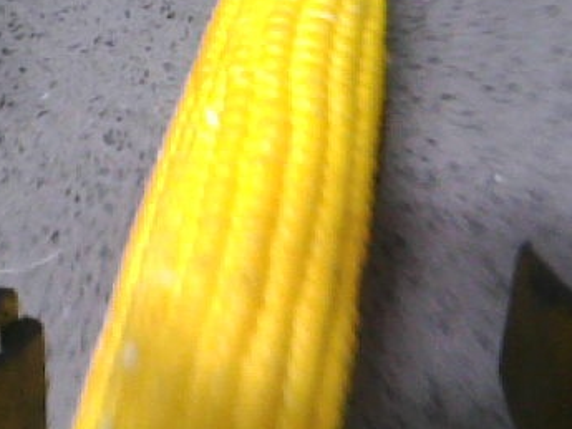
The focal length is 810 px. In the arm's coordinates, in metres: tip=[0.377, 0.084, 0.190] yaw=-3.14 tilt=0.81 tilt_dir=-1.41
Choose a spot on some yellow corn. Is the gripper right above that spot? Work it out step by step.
Yellow corn: at (208, 428)
Where the gripper would land: (305, 374)
Error right in the image: about -0.016 m
Error up in the image: about -0.009 m
Image right, in the arm's axes = (cos(yaw), sin(yaw)) = (cos(-3.14), sin(-3.14)) = (-1.000, -0.002)
Image up, in the arm's axes = (-sin(yaw), cos(yaw)) = (0.002, -1.000)
Move = error right * image right + error up * image up = -0.016 * (-1.000, -0.002) + (-0.009) * (0.002, -1.000) = (0.016, 0.009) m
Goal = tip + move = (0.377, 0.084) + (0.016, 0.009) = (0.393, 0.093) m
Length of the move = sqrt(0.016^2 + 0.009^2) = 0.018 m
Lined up (within 0.02 m)? 0.018 < 0.02, so yes
